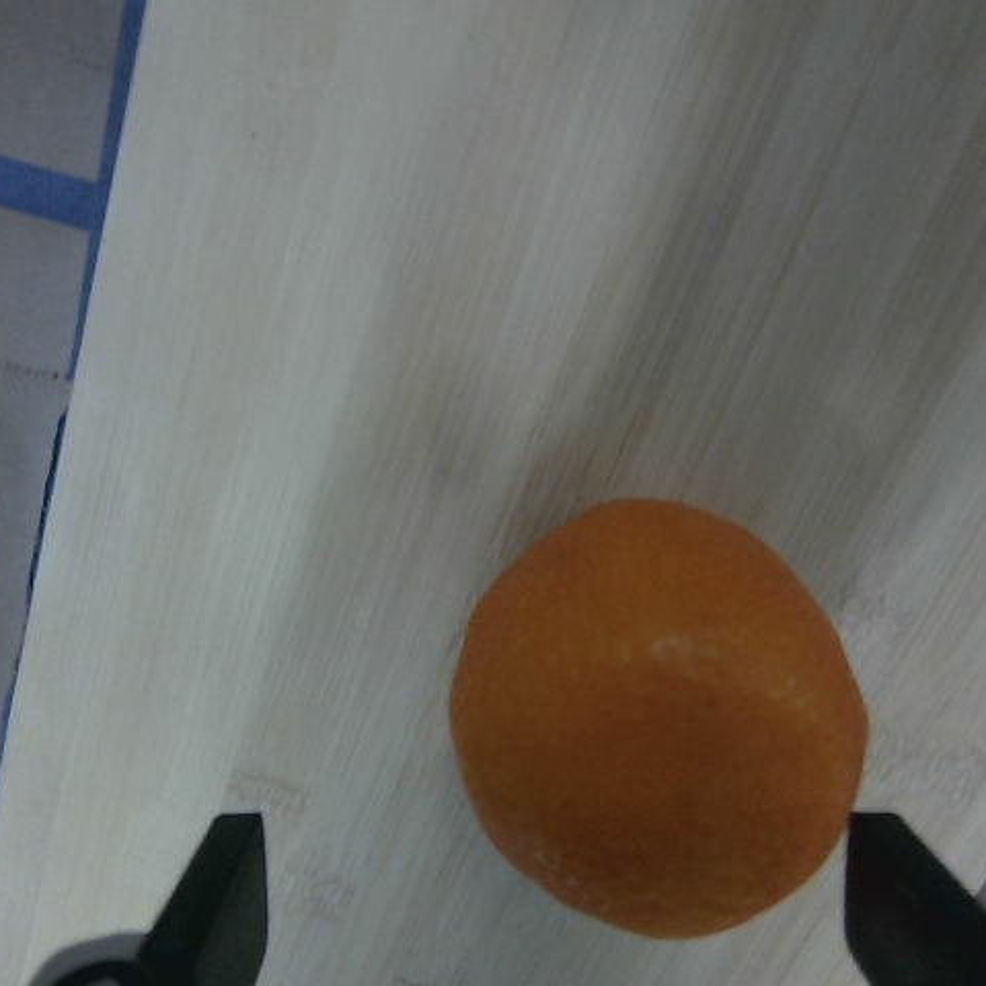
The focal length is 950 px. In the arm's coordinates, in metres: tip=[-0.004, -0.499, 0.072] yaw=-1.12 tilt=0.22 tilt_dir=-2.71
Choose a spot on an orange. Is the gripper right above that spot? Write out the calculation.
Orange: pixel (652, 717)
Going straight down, the gripper lands at: (547, 838)
Error right in the picture ≈ 0.015 m
Error up in the picture ≈ 0.028 m
Picture right, in the arm's axes = (cos(yaw), sin(yaw)) = (cos(-1.12), sin(-1.12)) = (0.436, -0.900)
Picture up, in the arm's axes = (-sin(yaw), cos(yaw)) = (0.900, 0.436)
Move = error right * picture right + error up * picture up = 0.015 * (0.436, -0.900) + 0.028 * (0.900, 0.436) = (0.032, -0.001) m
Target = tip + move = (-0.004, -0.499) + (0.032, -0.001) = (0.028, -0.500) m
Length of the move = sqrt(0.032^2 + (-0.001)^2) = 0.032 m
Lined up (within 0.02 m)? 0.032 >= 0.02, so no
